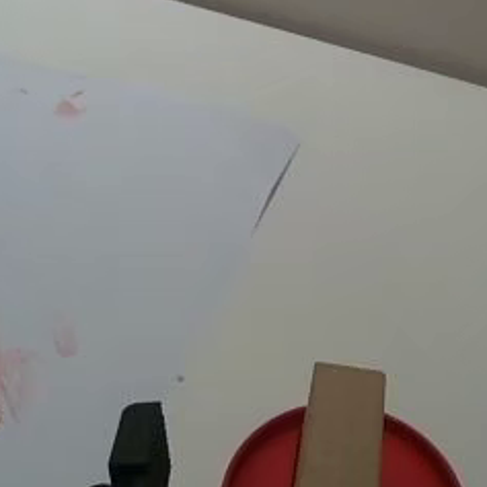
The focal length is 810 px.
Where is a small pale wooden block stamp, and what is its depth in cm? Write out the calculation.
Position in the image: (338, 471)
Edges: (297, 473), (378, 483)
Apparent size = √((378 - 297)² + (483 - 473)²) = 82 px
Physical size ≈ 1.8 cm
Depth = focal length × physical size / apparent size = 810 × 1.8 / 82 = 17.8 cm
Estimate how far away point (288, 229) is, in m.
0.295
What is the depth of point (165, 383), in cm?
24.1
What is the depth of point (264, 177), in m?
0.314
